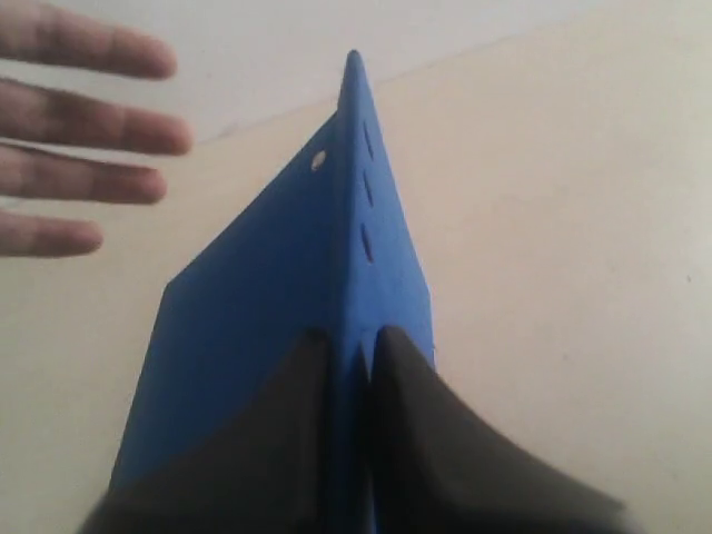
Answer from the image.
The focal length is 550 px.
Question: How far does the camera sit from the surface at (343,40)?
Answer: about 56.0 centimeters

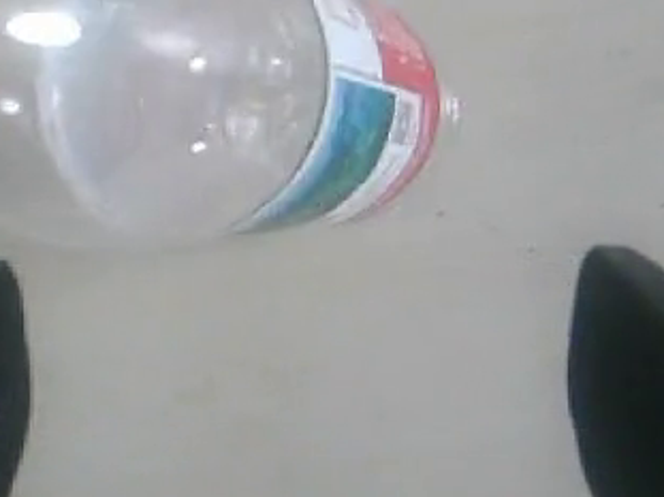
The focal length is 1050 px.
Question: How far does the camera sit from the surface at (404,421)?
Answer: about 33.5 centimeters

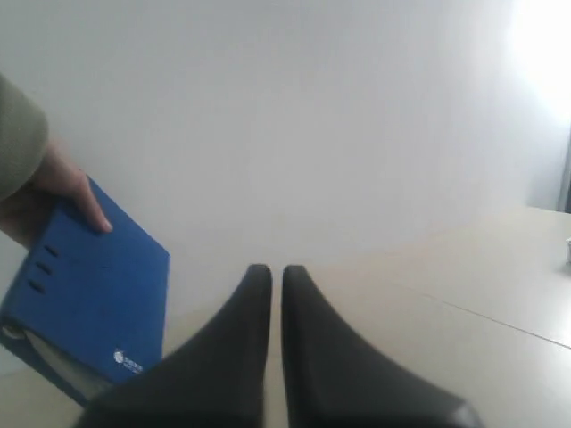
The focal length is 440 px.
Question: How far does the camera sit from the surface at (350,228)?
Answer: about 106.2 centimeters

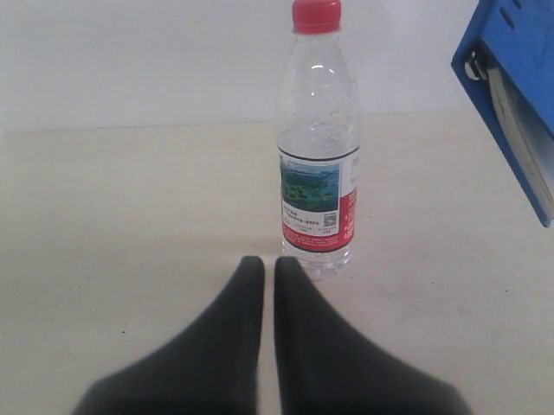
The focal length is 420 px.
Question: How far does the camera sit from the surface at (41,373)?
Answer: about 33.1 centimeters

